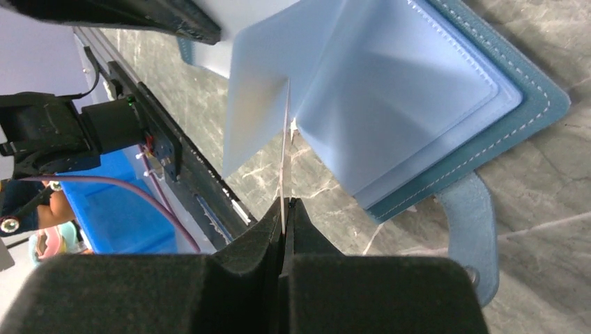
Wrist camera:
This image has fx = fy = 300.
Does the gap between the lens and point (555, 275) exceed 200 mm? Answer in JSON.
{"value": false}

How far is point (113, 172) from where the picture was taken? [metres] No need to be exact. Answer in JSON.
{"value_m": 0.55}

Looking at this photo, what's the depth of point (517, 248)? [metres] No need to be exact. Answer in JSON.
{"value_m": 0.12}

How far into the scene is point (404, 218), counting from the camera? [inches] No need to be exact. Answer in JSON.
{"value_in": 6}

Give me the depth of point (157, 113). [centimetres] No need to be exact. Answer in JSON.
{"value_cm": 38}

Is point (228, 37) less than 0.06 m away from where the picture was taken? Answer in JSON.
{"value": false}

